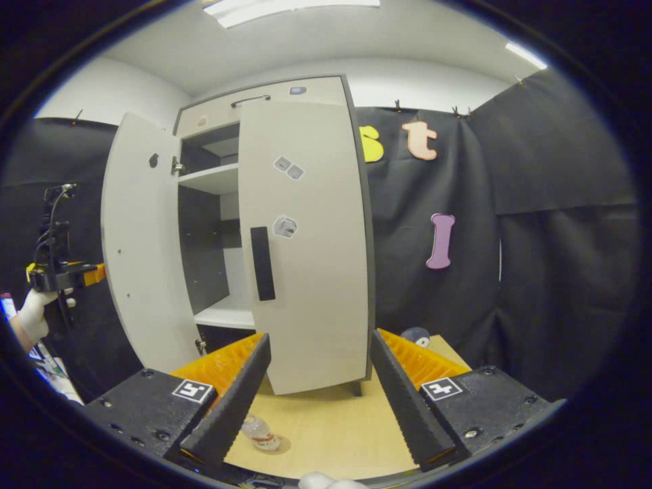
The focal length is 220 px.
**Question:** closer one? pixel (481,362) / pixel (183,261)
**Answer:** pixel (183,261)

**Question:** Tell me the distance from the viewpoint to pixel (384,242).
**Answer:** around 103.7 cm

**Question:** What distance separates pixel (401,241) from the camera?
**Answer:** around 102.6 cm

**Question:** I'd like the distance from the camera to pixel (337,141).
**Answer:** around 43.6 cm

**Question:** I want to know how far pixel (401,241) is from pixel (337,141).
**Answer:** around 72.3 cm

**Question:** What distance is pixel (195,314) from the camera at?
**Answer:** around 53.1 cm

